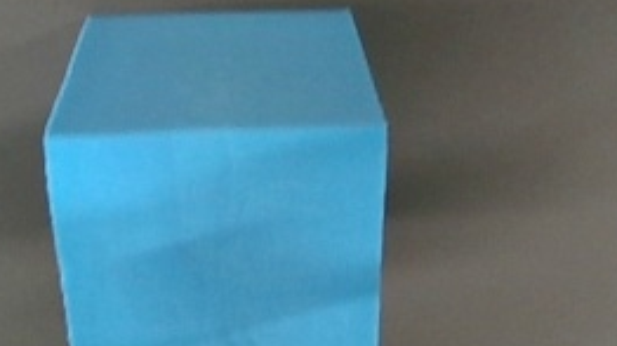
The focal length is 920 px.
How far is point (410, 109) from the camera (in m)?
0.23
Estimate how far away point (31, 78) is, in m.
0.22
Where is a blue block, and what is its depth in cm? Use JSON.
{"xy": [215, 140], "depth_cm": 16.3}
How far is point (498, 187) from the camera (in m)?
0.24
